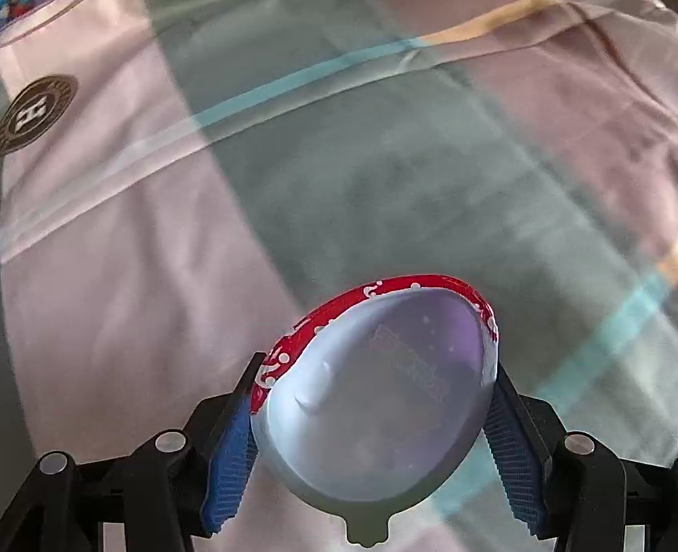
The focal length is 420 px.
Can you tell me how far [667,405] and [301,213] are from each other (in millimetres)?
185

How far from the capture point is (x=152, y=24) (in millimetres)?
257

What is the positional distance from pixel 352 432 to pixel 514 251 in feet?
0.368

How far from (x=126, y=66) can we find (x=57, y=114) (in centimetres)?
5.8

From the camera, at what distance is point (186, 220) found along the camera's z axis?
0.578ft

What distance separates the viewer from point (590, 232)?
0.173 meters

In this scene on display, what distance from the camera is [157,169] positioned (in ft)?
0.622

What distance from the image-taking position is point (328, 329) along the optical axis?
107 millimetres

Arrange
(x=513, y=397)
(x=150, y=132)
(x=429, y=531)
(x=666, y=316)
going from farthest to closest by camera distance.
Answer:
(x=150, y=132) → (x=666, y=316) → (x=429, y=531) → (x=513, y=397)

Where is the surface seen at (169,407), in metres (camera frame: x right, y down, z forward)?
(-0.063, 0.049, 0.140)

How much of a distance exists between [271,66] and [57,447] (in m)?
0.228

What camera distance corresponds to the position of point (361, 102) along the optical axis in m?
0.209

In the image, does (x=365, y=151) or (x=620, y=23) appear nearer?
(x=365, y=151)

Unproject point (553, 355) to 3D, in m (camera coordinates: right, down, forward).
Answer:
(0.085, 0.032, 0.147)

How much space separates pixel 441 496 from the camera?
0.414 feet

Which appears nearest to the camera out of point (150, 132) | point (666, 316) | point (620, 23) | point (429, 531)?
point (429, 531)

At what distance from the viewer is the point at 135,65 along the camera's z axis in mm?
229

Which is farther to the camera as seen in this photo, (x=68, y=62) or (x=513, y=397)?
(x=68, y=62)

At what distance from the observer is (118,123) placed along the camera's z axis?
0.683 feet

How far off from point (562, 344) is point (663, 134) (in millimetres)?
187

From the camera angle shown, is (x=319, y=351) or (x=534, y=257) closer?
(x=319, y=351)

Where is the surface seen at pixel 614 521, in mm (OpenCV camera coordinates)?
(44, 41, 48)
